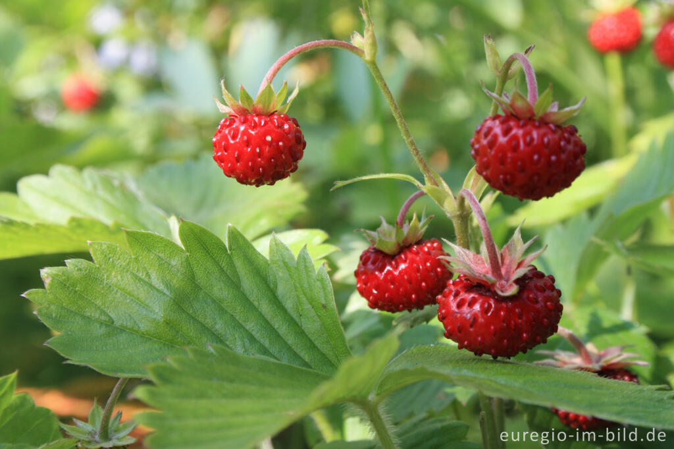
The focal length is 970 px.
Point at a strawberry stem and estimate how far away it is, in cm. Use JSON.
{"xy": [305, 50], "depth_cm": 11.1}
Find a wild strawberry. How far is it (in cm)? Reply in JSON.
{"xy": [498, 297], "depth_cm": 10.2}
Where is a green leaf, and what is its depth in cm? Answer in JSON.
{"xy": [190, 303], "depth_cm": 10.9}
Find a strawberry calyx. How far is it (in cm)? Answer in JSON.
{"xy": [589, 355], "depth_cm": 12.1}
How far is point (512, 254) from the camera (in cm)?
10.5
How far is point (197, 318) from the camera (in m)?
0.108
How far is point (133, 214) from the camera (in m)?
0.149
